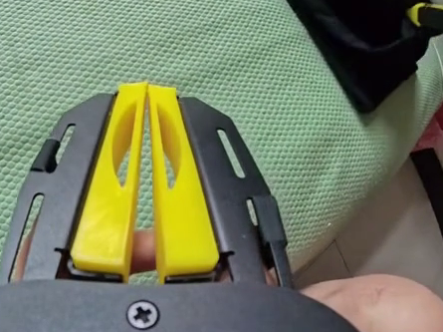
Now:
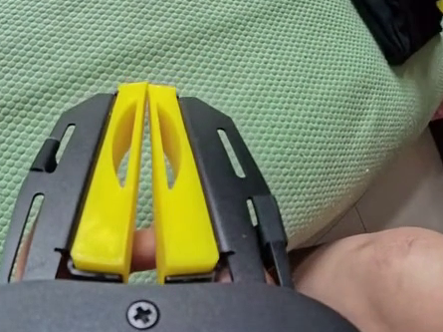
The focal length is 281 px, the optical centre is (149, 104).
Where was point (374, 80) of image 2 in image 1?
[338, 131]
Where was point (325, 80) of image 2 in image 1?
[283, 136]
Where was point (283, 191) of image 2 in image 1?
hidden
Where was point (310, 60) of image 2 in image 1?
[268, 116]
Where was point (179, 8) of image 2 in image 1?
[134, 66]
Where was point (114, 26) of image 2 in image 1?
[67, 86]
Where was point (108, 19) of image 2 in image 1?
[61, 78]
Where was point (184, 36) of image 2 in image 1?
hidden
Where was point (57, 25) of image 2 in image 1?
[12, 84]
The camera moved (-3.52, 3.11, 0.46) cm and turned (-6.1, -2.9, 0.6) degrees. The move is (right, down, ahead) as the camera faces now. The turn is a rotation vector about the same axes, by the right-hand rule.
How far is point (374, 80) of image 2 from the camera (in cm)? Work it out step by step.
Match in image 1: (338, 131)
Lens distortion: too large to triangulate
Depth ≈ 30.4 cm
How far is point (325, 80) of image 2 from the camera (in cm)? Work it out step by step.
Match in image 1: (283, 136)
Lens distortion: too large to triangulate
Depth ≈ 29.4 cm
